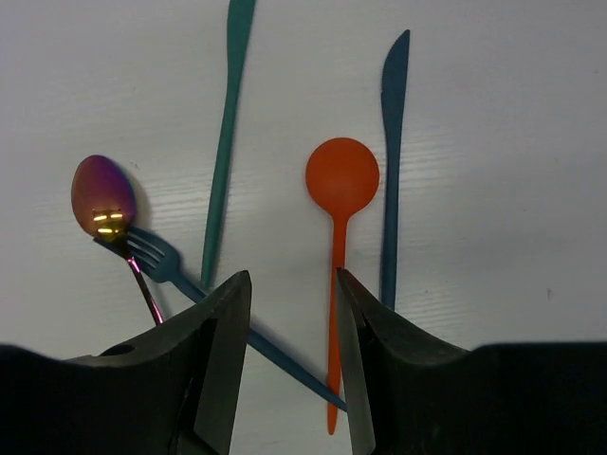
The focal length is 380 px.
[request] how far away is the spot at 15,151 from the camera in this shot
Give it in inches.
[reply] 8.8 inches
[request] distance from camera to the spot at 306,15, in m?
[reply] 0.216 metres
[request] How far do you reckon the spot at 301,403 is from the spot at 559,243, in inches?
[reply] 7.1 inches
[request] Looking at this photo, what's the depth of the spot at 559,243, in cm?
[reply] 21.8 centimetres
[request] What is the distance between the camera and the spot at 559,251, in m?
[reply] 0.218 metres
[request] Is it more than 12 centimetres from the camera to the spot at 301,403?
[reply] Yes
